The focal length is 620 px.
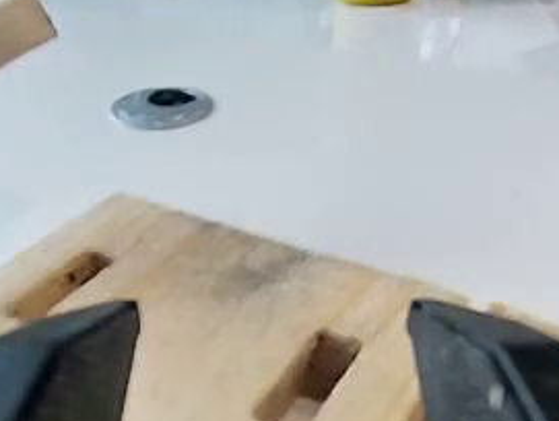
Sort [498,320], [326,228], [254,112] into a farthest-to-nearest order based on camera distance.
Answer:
[254,112] → [326,228] → [498,320]

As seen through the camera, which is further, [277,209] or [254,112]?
[254,112]

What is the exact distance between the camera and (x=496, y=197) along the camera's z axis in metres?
0.273

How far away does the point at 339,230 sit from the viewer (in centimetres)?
25.5

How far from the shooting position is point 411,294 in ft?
0.590

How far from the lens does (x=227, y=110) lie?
0.374 metres

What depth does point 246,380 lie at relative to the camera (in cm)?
15.3

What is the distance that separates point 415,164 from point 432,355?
0.221m

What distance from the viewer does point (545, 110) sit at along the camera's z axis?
1.162ft

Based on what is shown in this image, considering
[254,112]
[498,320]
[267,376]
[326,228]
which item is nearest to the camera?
[498,320]

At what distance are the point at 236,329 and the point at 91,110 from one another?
0.248 metres

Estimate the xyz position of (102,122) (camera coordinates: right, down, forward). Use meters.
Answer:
(-0.101, -0.049, 0.362)

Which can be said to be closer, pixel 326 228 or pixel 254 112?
pixel 326 228

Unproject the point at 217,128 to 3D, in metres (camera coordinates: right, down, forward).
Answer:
(-0.034, -0.044, 0.350)

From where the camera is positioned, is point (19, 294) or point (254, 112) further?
point (254, 112)

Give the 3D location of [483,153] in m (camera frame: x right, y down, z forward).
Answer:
(0.097, -0.026, 0.310)

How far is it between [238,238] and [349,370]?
6.9cm

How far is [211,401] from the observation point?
147 mm

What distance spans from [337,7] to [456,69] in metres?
0.179

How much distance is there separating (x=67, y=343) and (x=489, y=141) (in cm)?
28.5

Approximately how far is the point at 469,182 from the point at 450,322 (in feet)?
0.682

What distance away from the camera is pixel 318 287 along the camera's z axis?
184 mm

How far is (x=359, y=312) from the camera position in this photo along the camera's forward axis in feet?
0.569
